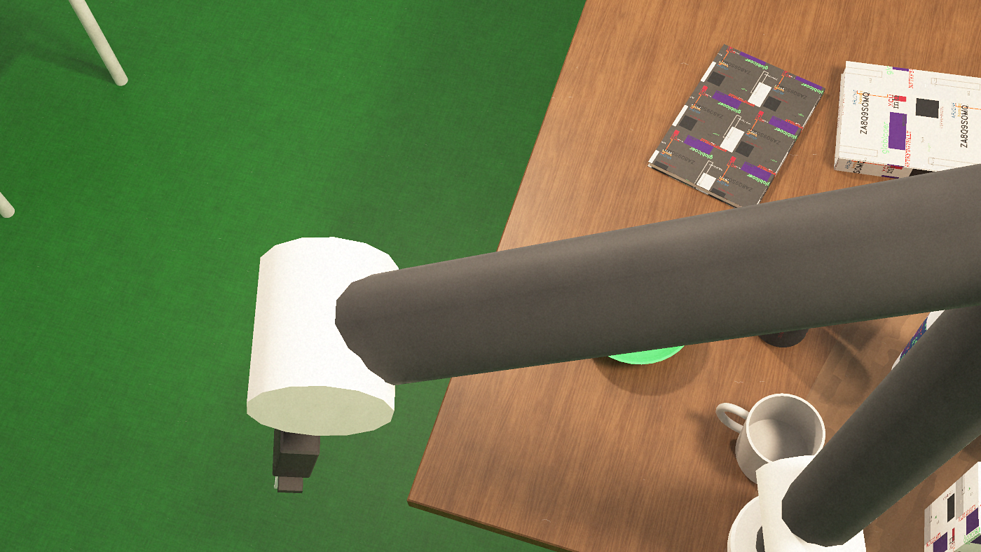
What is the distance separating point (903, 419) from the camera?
0.845m

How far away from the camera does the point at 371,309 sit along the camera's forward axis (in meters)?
0.751

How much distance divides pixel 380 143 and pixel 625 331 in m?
1.772

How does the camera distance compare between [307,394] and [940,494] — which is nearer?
[307,394]

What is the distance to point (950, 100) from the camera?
1549mm

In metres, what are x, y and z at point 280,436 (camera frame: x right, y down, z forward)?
(-0.163, 0.125, 0.887)

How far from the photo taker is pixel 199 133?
2.438m

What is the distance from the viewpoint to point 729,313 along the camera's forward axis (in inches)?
26.07

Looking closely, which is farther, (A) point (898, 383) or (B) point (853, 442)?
(B) point (853, 442)

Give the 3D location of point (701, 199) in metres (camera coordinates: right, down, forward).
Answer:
(0.285, -0.103, 1.535)

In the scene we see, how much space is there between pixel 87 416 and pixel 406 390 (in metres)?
0.607

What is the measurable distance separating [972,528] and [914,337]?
24.8cm

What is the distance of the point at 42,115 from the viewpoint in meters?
2.478

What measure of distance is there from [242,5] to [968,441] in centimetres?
210.8

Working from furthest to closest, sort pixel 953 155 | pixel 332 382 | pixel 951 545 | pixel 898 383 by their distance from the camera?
pixel 953 155, pixel 951 545, pixel 898 383, pixel 332 382

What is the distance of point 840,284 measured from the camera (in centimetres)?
63.4

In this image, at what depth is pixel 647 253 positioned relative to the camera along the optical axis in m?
0.679
